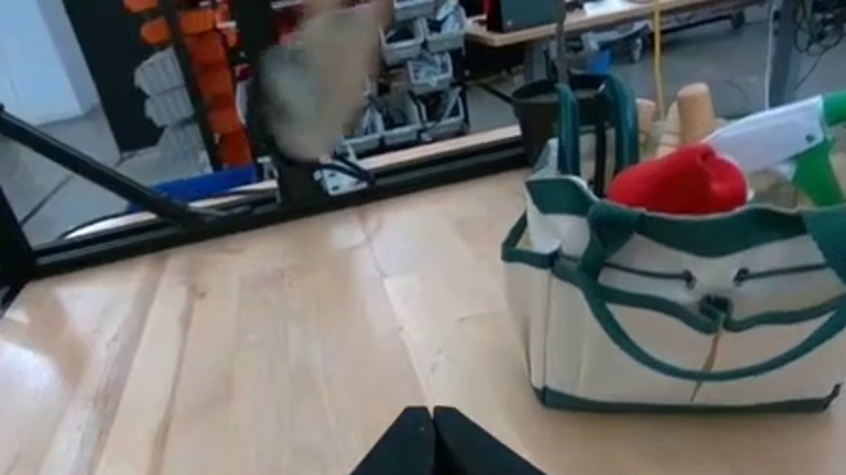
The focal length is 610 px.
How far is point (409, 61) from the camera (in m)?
2.273
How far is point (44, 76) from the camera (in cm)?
463.3
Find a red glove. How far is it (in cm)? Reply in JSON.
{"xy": [691, 183], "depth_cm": 28.1}
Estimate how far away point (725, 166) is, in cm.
28.4
